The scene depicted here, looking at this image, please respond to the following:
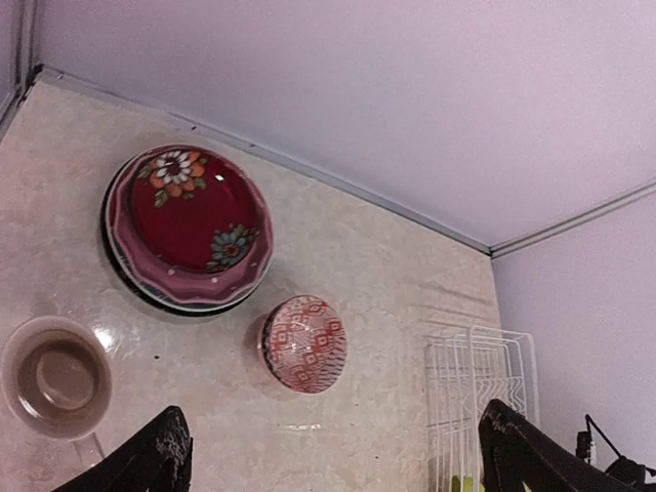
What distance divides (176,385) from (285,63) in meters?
0.42

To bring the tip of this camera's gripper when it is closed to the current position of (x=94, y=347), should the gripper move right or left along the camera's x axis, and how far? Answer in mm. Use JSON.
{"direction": "left", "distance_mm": 179}

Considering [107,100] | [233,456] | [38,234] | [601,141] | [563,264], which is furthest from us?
[563,264]

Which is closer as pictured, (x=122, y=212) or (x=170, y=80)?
(x=122, y=212)

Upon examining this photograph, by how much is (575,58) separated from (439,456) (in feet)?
2.35

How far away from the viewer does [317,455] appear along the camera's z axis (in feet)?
1.46

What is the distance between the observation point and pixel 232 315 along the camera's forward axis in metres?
0.45

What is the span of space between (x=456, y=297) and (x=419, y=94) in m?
0.48

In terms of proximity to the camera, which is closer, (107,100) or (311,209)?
(107,100)

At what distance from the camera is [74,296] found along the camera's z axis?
328 millimetres

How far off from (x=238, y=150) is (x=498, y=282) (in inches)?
33.17

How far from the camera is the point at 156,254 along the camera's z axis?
1.148 feet

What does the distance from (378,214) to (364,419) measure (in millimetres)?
382

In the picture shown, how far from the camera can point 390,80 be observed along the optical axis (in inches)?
18.32

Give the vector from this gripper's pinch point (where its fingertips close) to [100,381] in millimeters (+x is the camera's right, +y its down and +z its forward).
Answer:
(-179, 54, 136)

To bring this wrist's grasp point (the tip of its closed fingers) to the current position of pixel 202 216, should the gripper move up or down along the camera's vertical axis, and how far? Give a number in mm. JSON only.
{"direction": "up", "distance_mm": 86}

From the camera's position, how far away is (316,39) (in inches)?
15.79

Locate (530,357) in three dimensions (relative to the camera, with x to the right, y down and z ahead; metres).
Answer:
(0.553, 0.303, 0.860)

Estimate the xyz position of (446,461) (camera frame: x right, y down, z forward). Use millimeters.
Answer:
(228, 418, 595)

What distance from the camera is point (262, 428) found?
1.361 ft

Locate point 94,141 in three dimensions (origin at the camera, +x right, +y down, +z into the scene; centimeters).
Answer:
(-30.8, -13.8, 39.3)

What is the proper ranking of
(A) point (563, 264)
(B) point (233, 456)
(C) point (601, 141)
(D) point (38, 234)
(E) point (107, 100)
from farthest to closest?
(A) point (563, 264), (C) point (601, 141), (E) point (107, 100), (B) point (233, 456), (D) point (38, 234)

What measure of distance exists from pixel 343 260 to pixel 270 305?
0.546 ft

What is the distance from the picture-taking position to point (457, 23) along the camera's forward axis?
37.0 cm

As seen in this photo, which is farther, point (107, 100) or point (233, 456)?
point (107, 100)

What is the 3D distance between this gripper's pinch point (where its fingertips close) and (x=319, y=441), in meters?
0.42

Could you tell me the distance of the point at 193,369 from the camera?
1.278ft
